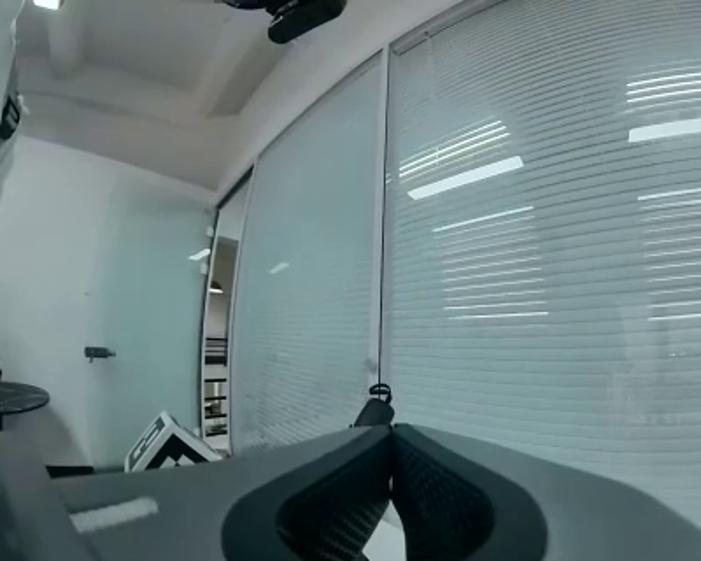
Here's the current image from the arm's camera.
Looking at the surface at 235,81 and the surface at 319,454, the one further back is the surface at 235,81.
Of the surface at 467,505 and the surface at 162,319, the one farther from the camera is the surface at 162,319.
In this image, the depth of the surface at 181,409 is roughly 238.8 cm.
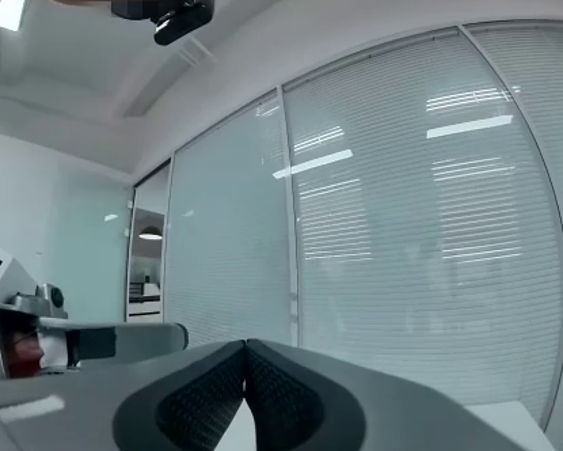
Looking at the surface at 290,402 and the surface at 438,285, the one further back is the surface at 438,285.
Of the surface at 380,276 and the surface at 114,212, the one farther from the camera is the surface at 114,212.
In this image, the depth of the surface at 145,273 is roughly 239.6 cm.
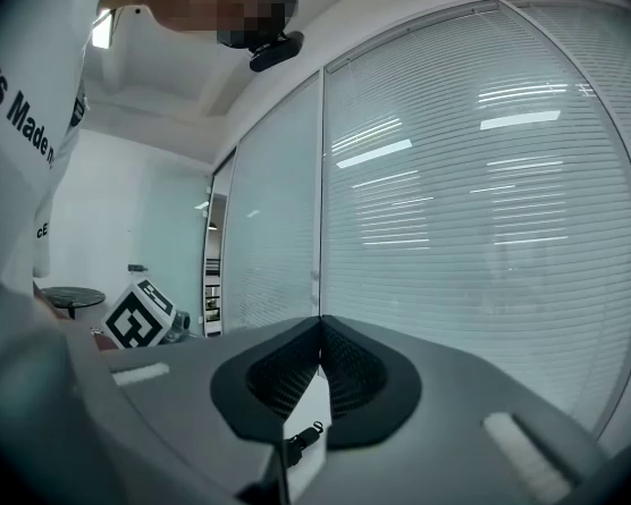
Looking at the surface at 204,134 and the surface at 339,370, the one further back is the surface at 204,134.
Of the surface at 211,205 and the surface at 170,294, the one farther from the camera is the surface at 211,205.
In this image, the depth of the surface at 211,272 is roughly 264.6 cm.
